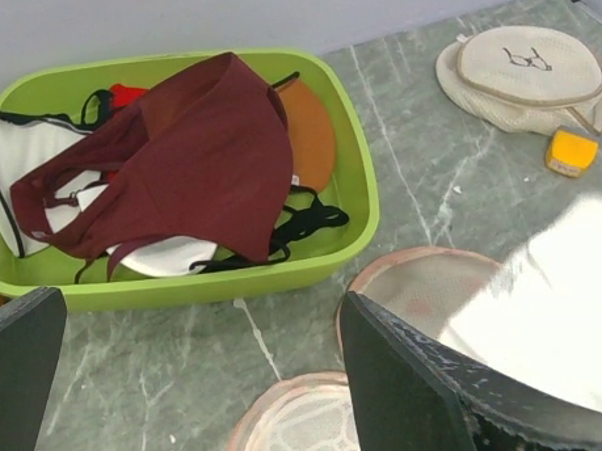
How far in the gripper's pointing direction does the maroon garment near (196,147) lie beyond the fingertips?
The maroon garment near (196,147) is 296 millimetres ahead.
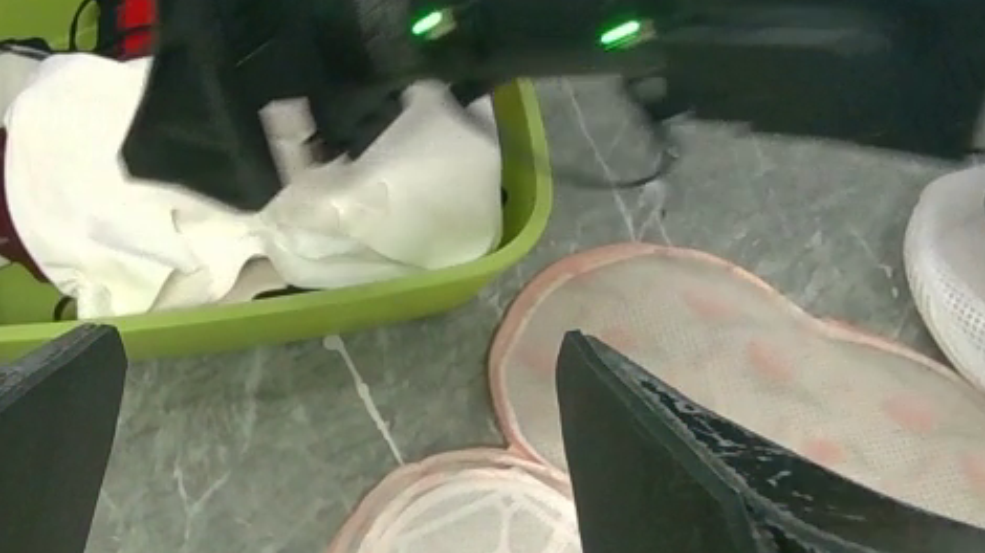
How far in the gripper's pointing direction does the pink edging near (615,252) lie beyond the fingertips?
The pink edging near (615,252) is 265 millimetres ahead.
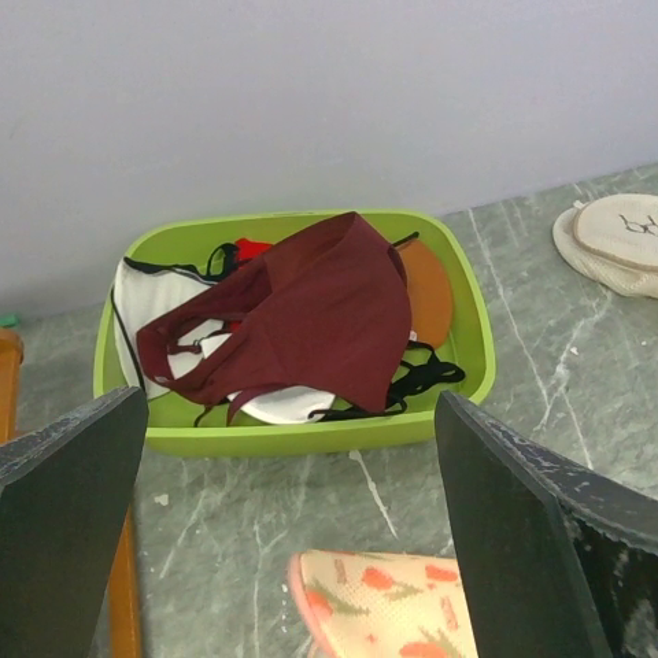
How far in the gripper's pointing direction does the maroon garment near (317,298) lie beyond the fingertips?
The maroon garment near (317,298) is 287 millimetres ahead.
